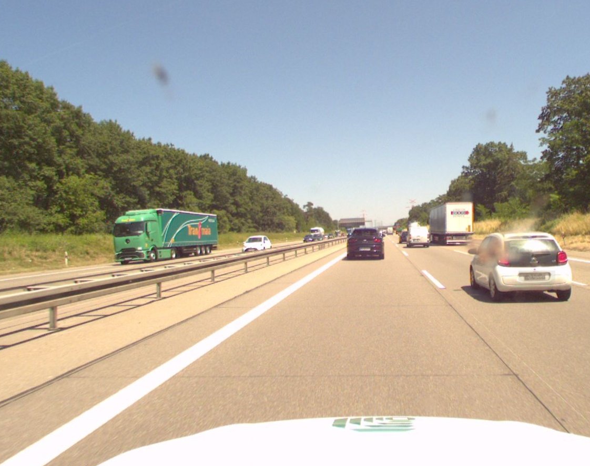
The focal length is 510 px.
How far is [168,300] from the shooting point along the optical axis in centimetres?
1237

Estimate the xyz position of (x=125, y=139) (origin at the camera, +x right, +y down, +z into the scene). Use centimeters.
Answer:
(-2522, -1427, 8301)

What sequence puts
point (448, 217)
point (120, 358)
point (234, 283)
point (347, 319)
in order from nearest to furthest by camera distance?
point (120, 358) < point (347, 319) < point (234, 283) < point (448, 217)

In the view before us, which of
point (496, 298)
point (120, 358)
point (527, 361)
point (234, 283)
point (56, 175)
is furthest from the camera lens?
point (56, 175)

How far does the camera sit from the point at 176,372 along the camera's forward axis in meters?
5.94

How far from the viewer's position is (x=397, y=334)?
7.38 meters

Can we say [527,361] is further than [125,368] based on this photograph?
No

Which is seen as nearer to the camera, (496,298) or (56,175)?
(496,298)

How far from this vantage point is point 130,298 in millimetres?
13371

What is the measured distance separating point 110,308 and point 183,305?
1.55m

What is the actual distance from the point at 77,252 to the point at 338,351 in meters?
44.9

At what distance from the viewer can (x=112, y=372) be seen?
19.9ft

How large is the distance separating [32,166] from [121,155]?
71.0 ft

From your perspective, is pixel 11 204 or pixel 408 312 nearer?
pixel 408 312

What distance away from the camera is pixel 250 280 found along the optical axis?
16.7 metres

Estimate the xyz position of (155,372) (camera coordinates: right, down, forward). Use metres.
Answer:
(-1.46, 1.50, 5.87)

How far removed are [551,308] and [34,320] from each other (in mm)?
9782

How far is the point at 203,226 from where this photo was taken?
51.2 meters

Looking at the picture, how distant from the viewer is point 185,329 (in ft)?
27.9

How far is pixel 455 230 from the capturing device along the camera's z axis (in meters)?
44.1

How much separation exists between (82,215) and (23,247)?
22.7 m

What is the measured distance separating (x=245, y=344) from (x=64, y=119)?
64522 mm

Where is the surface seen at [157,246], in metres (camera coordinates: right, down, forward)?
(-10.14, 1.02, 41.10)
